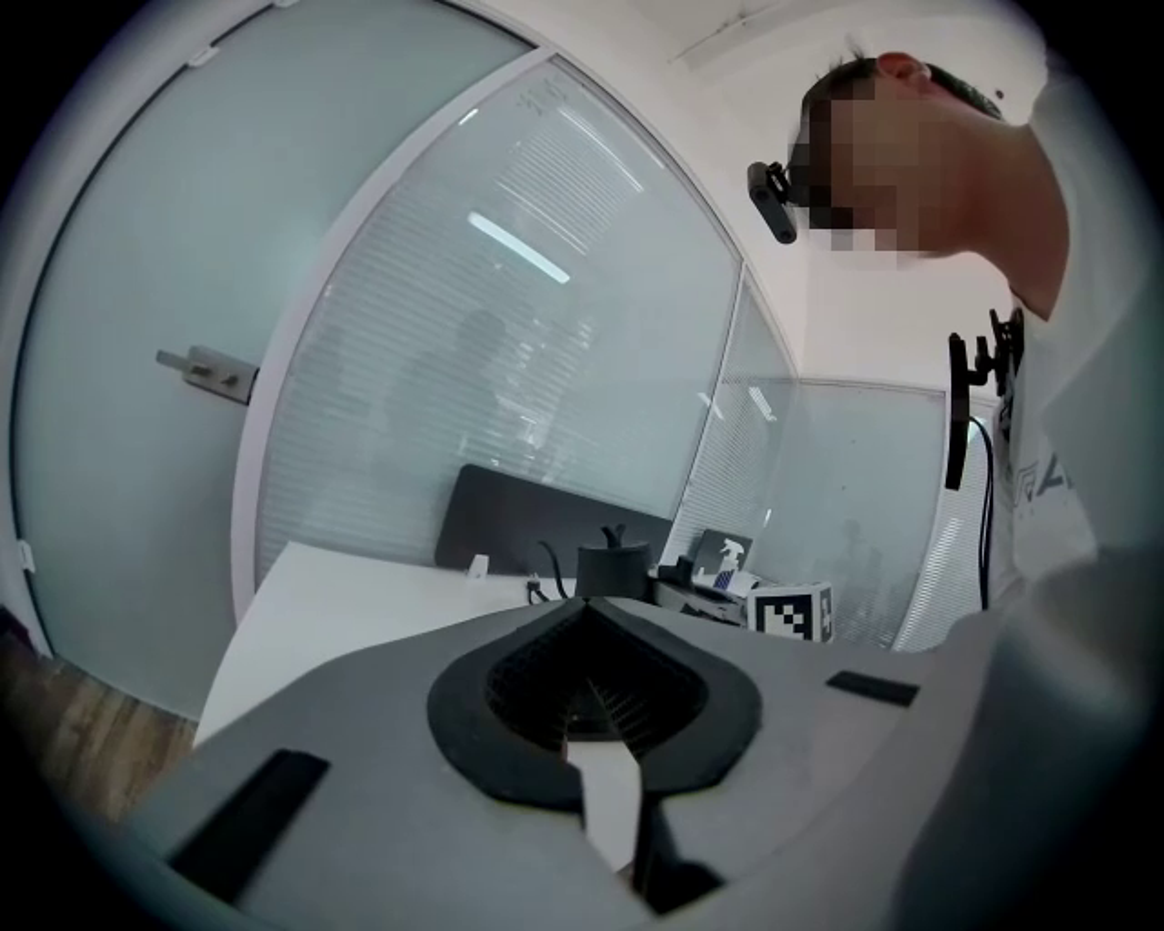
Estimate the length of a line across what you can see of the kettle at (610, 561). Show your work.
True size ~ 9.8 cm
Edge pixels: (576, 560), (649, 563)
Size in pixels = sqrt((649 - 576)**2 + (563 - 560)**2) = 73 px
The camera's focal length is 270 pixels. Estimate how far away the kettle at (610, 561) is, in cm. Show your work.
Distance = focal length * true size / size in pixels = 270 * 9.8 / 73 = 36.2 cm
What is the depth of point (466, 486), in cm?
55.4
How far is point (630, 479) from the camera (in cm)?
88.7
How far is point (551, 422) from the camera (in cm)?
68.3
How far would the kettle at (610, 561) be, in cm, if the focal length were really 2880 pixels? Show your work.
Distance = focal length * true size / size in pixels = 2880 * 9.8 / 73 = 386.6 cm
